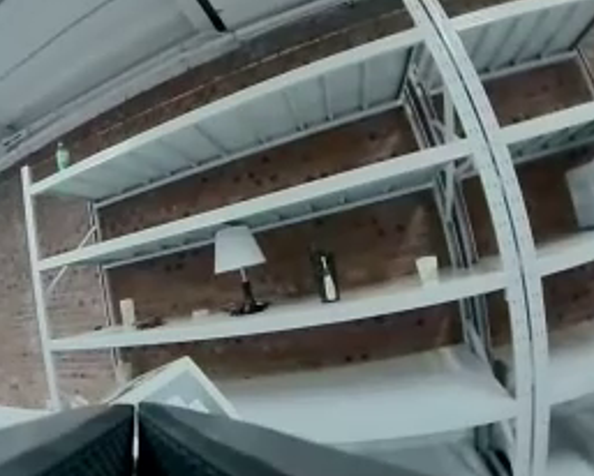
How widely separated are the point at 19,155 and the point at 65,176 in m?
1.424

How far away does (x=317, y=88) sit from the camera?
1525 millimetres

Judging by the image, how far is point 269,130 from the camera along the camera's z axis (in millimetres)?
1832

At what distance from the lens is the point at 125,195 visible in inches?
81.60

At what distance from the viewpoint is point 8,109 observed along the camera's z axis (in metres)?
2.110

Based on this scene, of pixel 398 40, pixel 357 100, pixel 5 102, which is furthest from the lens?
pixel 5 102

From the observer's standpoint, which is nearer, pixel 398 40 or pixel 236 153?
pixel 398 40

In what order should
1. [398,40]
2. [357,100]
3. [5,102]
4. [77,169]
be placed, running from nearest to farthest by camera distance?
[398,40] < [77,169] < [357,100] < [5,102]

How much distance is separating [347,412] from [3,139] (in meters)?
3.196

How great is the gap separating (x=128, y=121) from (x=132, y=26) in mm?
660

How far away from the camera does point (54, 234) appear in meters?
2.217

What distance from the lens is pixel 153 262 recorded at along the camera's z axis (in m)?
2.072

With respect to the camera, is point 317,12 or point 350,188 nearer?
point 350,188

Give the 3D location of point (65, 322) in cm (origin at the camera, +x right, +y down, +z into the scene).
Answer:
(-164.7, 65.8, 215.8)

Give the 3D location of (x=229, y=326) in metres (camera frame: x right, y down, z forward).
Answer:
(-0.238, 0.338, 1.314)

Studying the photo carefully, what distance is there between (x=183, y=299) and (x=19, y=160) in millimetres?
1988

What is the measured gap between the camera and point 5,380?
222.3cm

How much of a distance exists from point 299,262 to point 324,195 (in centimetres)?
72.8

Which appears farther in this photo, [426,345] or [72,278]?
[72,278]

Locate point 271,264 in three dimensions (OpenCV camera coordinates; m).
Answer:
(-0.134, 0.146, 1.986)

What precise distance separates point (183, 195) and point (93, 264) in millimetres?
720

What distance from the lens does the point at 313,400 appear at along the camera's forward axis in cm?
151.5

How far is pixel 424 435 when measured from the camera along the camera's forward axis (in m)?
1.807
